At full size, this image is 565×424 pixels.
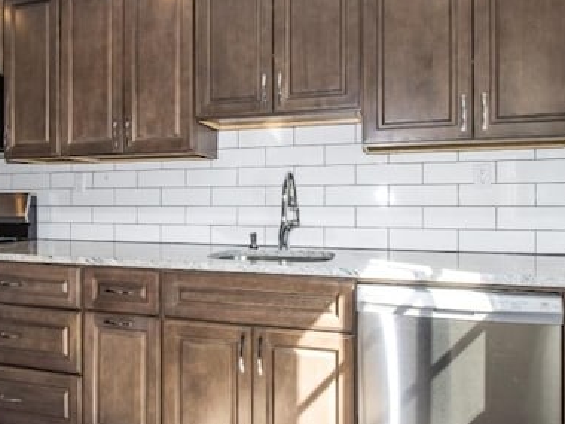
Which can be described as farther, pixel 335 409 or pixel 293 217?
pixel 293 217

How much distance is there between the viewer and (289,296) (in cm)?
191

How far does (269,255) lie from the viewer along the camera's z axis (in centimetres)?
239

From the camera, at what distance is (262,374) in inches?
76.4

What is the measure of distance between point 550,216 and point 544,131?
488 mm

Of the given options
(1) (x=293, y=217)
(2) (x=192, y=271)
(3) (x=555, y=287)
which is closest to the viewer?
(3) (x=555, y=287)

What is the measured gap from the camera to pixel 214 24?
227 centimetres

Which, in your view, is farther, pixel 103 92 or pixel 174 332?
pixel 103 92

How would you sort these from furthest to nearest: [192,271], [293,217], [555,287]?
[293,217], [192,271], [555,287]

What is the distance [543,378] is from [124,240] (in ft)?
6.90

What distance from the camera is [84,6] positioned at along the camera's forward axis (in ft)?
8.02

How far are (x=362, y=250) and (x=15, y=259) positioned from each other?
161cm

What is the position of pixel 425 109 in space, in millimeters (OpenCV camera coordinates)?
(570, -414, 2074)

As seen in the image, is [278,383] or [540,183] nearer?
[278,383]

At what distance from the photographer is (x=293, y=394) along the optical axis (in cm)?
191

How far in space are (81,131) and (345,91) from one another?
1.33 metres

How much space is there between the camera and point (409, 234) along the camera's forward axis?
2.44 meters

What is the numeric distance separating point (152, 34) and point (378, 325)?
5.44ft

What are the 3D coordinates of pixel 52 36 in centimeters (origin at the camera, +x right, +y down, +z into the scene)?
(-118, -90, 248)

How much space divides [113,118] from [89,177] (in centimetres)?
61

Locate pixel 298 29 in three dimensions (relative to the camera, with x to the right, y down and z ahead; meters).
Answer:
(0.06, -0.79, 2.18)

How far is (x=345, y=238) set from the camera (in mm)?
2512

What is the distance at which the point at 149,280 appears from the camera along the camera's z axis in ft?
6.78
